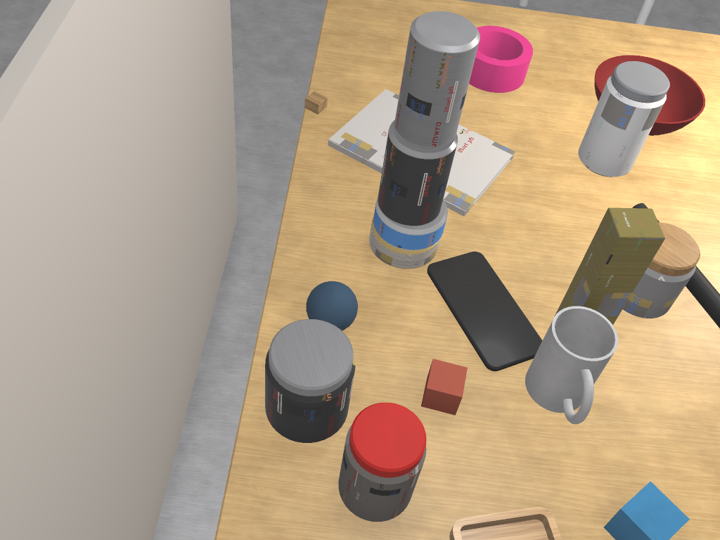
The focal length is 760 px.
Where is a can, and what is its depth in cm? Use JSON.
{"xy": [413, 180], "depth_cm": 80.1}
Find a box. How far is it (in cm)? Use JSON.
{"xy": [615, 261], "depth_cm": 74.3}
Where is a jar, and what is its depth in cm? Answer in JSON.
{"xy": [382, 461], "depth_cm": 63.0}
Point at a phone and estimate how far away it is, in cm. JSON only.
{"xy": [485, 311], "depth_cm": 87.1}
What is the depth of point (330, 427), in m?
0.736
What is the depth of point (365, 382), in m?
0.803
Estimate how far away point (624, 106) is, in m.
0.963
